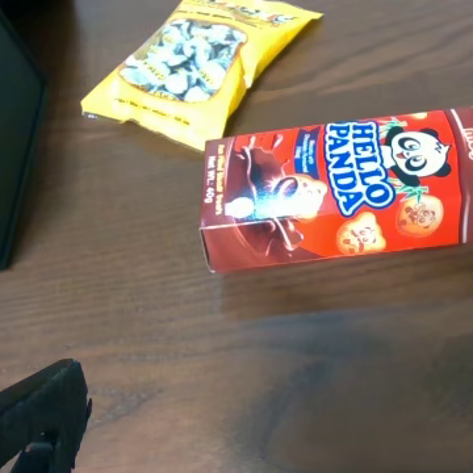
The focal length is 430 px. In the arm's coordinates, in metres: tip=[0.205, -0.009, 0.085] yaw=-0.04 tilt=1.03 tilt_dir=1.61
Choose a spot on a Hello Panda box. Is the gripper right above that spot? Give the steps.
Hello Panda box: at (356, 184)
Where the gripper would land: (316, 451)
Offset right in the picture ≈ 0.024 m
Offset up in the picture ≈ 0.104 m
Picture right, in the arm's axes = (cos(yaw), sin(yaw)) = (cos(-0.04), sin(-0.04)) = (0.999, -0.040)
Picture up, in the arm's axes = (-sin(yaw), cos(yaw)) = (0.040, 0.999)
Move = offset right × picture right + offset up × picture up = 0.024 × (0.999, -0.040) + 0.104 × (0.040, 0.999) = (0.028, 0.103) m
Goal = tip + move = (0.205, -0.009) + (0.028, 0.103) = (0.233, 0.094) m
Distance to move = √(0.028² + 0.103²) = 0.107 m
Lined up (within 0.02 m)? 0.107 ≥ 0.02, so no
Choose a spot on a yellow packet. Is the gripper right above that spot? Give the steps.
Yellow packet: at (199, 59)
Where the gripper would land: (316, 451)
Offset right in the picture ≈ -0.072 m
Offset up in the picture ≈ 0.237 m
Picture right, in the arm's axes = (cos(yaw), sin(yaw)) = (cos(-0.04), sin(-0.04)) = (0.999, -0.040)
Picture up, in the arm's axes = (-sin(yaw), cos(yaw)) = (0.040, 0.999)
Move = offset right × picture right + offset up × picture up = -0.072 × (0.999, -0.040) + 0.237 × (0.040, 0.999) = (-0.062, 0.240) m
Goal = tip + move = (0.205, -0.009) + (-0.062, 0.240) = (0.143, 0.231) m
Distance to move = √((-0.062)² + 0.240²) = 0.248 m
Lined up (within 0.02 m)? 0.248 ≥ 0.02, so no
